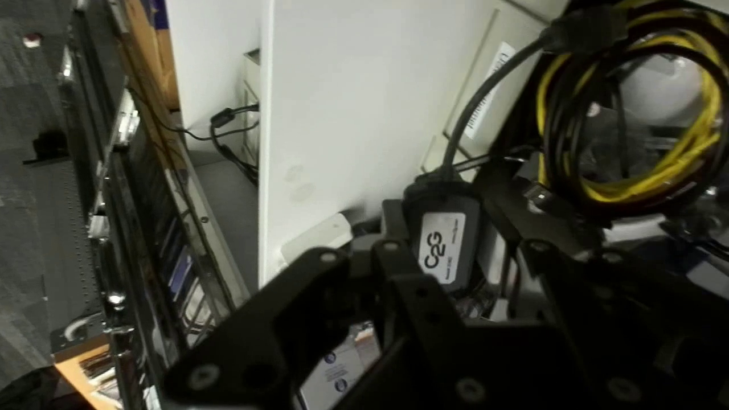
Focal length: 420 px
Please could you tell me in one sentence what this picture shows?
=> It shows a black gripper at a black device labelled C2G, surrounded by cables, a white panel and assorted clutter.
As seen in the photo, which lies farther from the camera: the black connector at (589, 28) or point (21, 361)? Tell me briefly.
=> Looks like point (21, 361).
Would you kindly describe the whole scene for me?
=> A black gripper is in the foreground, next to a dark device with a C2G label and a cable coming out of it. Coiled yellow and black cables lie among clutter on the right, and a white panel stands in the middle. On the left there are black cases with metal latches and a grey floor.
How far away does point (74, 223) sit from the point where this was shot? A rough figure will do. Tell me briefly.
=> About 1.35 meters.
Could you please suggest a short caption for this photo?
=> Gripper reaching among cluttered cables
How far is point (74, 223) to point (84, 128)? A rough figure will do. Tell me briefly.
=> About 0.35 meters.
